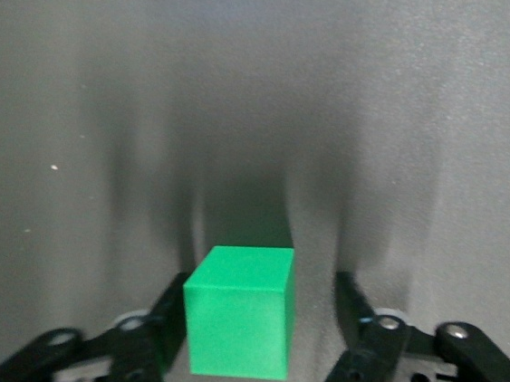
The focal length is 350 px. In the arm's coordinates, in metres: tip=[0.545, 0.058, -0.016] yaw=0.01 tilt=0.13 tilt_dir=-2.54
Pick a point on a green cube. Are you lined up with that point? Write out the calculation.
Green cube: pixel (239, 293)
Where the gripper would land: (265, 303)
Error right in the picture ≈ -0.001 m
Error up in the picture ≈ 0.028 m
Picture right, in the arm's axes = (cos(yaw), sin(yaw)) = (cos(0.01), sin(0.01)) = (1.000, 0.010)
Picture up, in the arm's axes = (-sin(yaw), cos(yaw)) = (-0.010, 1.000)
Move = error right * picture right + error up * picture up = -0.001 * (1.000, 0.010) + 0.028 * (-0.010, 1.000) = (-0.001, 0.028) m
New position = tip + move = (0.545, 0.058) + (-0.001, 0.028) = (0.544, 0.086) m
Length of the move = sqrt((-0.001)^2 + 0.028^2) = 0.028 m
Lined up (within 0.02 m)? 0.028 >= 0.02, so no
